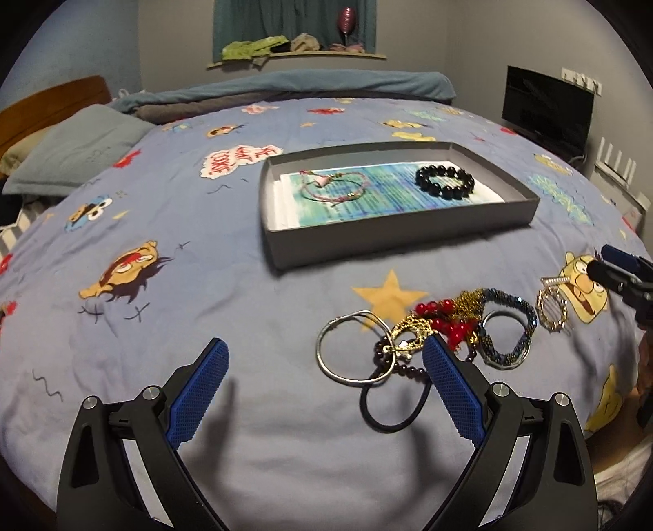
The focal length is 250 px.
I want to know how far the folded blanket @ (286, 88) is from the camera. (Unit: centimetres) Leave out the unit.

93.4

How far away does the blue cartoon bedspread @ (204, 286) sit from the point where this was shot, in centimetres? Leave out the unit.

17.7

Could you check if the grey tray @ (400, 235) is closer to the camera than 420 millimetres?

Yes.

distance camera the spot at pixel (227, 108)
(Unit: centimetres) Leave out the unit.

90.1

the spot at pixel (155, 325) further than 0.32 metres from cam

No.

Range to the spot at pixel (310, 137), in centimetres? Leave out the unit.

46.9

